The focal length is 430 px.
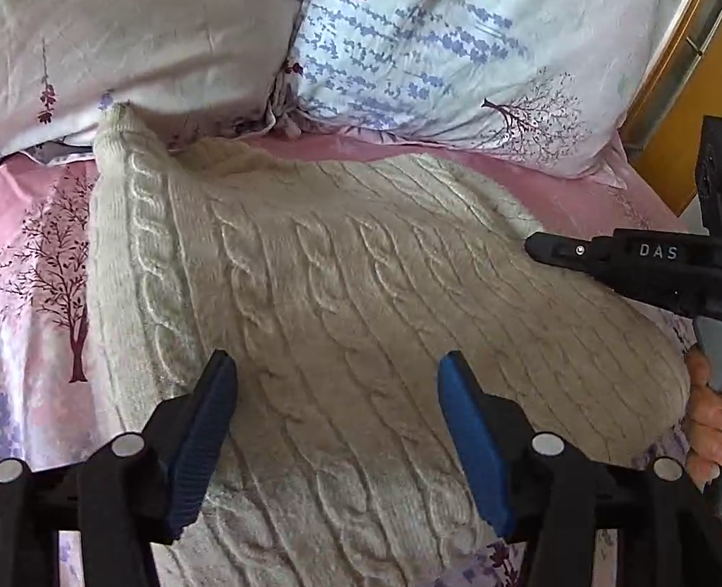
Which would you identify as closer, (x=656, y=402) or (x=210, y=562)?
(x=210, y=562)

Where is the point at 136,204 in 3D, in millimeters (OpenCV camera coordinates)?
(-83, -32, 142)

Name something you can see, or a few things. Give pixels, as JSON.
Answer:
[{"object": "cream cable-knit wool sweater", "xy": [340, 332]}]

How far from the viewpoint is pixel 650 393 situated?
0.167 m

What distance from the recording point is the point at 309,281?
6.03 inches

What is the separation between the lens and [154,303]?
121mm

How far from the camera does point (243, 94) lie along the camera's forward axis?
0.237 metres

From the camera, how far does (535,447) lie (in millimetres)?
76

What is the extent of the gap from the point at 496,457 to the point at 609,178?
1.736 ft

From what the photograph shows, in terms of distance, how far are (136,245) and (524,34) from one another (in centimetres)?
29.9

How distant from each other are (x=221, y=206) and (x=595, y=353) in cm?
17.4

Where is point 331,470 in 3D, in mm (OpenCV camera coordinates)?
(-7, 48, 109)

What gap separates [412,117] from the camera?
0.975 feet

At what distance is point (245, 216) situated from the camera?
15.6 centimetres

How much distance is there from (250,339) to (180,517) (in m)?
0.068

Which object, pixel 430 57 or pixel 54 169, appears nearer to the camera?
pixel 54 169

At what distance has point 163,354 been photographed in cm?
11.5

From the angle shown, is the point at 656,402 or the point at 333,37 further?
the point at 333,37
